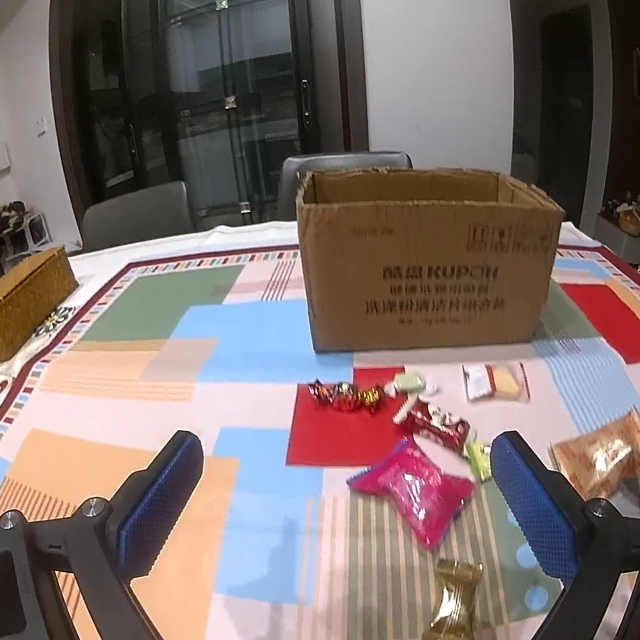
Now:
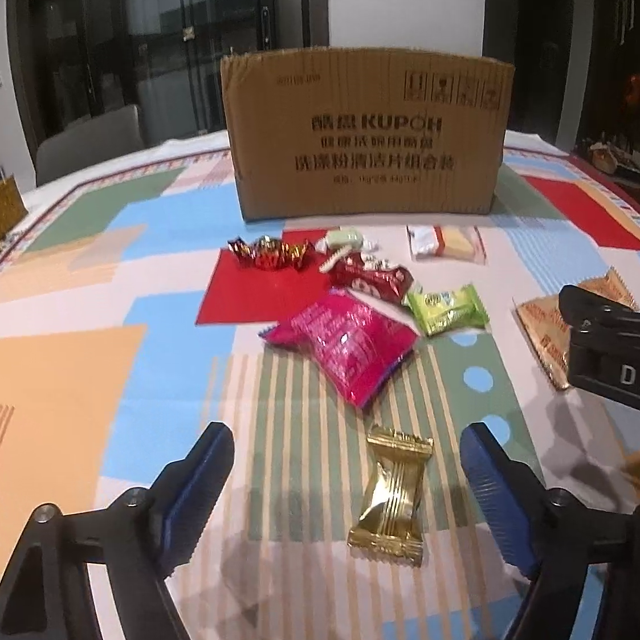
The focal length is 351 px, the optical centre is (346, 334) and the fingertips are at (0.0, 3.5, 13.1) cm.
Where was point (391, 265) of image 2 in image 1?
[453, 419]
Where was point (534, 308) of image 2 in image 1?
[567, 449]
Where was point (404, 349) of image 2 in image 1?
[464, 497]
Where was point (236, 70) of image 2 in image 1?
[313, 219]
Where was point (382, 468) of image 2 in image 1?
[447, 591]
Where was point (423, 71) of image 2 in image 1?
[485, 224]
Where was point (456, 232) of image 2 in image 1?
[505, 372]
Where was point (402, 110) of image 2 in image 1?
[464, 261]
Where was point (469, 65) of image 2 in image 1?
[526, 215]
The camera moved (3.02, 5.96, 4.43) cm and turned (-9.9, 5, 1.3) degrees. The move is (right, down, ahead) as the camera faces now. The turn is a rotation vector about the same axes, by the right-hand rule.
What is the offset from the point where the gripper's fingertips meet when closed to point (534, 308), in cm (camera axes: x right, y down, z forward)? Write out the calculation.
Match in image 1: (567, 449)
Lens distortion: too large to triangulate
Depth by eye: about 19.4 cm
Right of the camera: about 11.6 cm
Down from the camera: about -1.6 cm
Offset = (right, down, depth) - fingertips = (11.6, -1.6, 19.4) - (0.0, 3.5, 13.1) = (11.6, -5.1, 6.3) cm
Between the fingers? no
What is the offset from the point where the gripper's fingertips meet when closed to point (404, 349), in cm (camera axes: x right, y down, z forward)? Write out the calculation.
Match in image 1: (464, 497)
Lens distortion: too large to triangulate
Depth by eye: about 17.3 cm
Right of the camera = (x - centre x) * depth / focal length = (404 - 346) * 17.3 / 351 = 2.9 cm
Down from the camera = (y - centre y) * depth / focal length = (349 - 334) * 17.3 / 351 = 0.7 cm
Offset = (right, down, depth) - fingertips = (2.9, 0.7, 17.3) - (0.0, 3.5, 13.1) = (2.9, -2.8, 4.2) cm
Between the fingers? no
